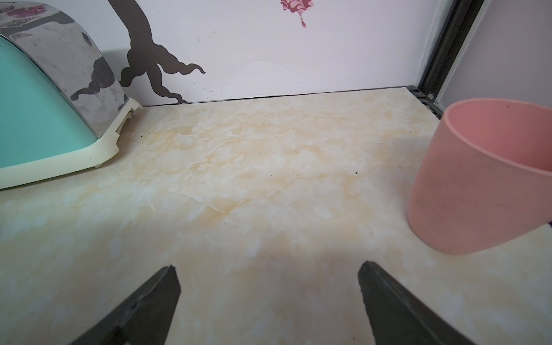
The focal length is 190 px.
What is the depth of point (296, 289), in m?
0.164
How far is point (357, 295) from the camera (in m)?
0.157
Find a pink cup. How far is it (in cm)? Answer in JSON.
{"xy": [481, 195], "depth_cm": 12.2}
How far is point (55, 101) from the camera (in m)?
0.242
